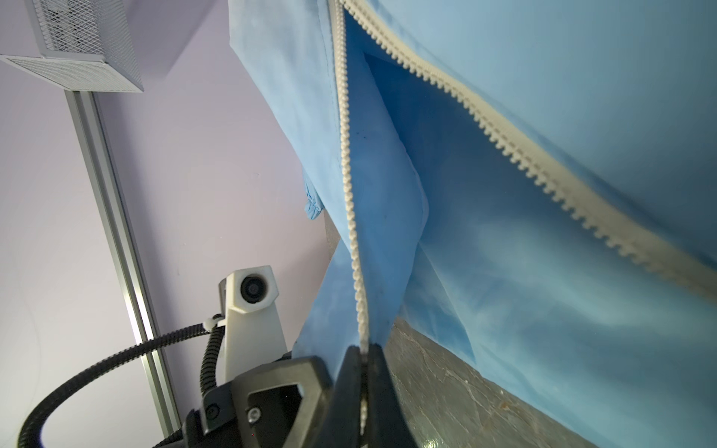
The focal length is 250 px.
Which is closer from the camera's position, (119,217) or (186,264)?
(119,217)

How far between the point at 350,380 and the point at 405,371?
0.247 meters

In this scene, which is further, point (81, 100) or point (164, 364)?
point (164, 364)

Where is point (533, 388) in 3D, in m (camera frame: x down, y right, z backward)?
(0.078, 0.083, -0.121)

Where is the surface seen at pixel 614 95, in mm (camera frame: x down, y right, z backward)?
(-23, 52, -51)

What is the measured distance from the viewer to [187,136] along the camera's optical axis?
50.5 centimetres

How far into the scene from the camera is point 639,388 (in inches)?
3.35

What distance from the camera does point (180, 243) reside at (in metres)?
0.528

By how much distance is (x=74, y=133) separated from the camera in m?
0.435

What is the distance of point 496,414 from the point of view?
16.2cm

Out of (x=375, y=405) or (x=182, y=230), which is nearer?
(x=375, y=405)

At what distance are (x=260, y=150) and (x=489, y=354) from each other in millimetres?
553

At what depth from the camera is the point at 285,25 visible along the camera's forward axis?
0.415ft

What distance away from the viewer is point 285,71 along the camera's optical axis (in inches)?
5.35

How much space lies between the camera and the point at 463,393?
190 millimetres

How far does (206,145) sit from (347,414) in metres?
0.586

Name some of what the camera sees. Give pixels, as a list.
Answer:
- zipper (347,194)

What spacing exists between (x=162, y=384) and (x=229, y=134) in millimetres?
518
